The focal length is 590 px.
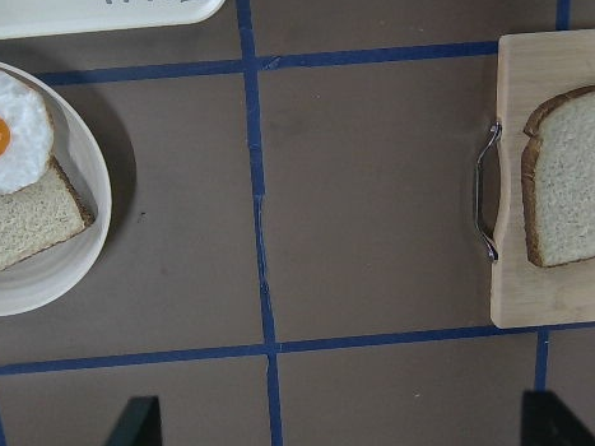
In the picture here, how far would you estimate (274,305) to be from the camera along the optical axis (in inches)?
19.82

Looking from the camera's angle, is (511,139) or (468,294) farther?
(468,294)

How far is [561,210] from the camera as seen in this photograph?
1.511 ft

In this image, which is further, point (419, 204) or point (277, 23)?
point (419, 204)

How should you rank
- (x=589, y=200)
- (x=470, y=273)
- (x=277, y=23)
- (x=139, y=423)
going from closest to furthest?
(x=139, y=423), (x=277, y=23), (x=589, y=200), (x=470, y=273)

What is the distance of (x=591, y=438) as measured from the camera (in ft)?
0.404

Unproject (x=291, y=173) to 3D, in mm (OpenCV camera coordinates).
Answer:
(-5, -39, 468)

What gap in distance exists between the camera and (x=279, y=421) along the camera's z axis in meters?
0.540

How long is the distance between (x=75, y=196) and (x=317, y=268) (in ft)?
0.655

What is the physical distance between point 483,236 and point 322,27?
211 millimetres

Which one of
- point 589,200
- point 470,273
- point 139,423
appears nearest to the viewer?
point 139,423

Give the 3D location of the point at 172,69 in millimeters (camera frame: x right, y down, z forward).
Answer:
(-93, -115, 438)

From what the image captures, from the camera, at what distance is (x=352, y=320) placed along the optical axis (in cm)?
51.2

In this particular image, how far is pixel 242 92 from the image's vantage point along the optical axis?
1.460ft

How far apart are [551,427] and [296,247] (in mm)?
361

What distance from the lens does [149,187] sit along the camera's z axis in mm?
466

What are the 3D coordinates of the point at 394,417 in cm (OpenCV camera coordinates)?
(8.7, 17.5, 54.5)

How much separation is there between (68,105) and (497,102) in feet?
1.051

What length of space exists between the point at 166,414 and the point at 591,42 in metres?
0.461

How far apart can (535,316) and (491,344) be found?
4.7 cm

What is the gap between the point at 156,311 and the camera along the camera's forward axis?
1.642 ft

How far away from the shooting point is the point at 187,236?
48.0 cm

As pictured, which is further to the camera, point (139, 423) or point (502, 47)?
point (502, 47)
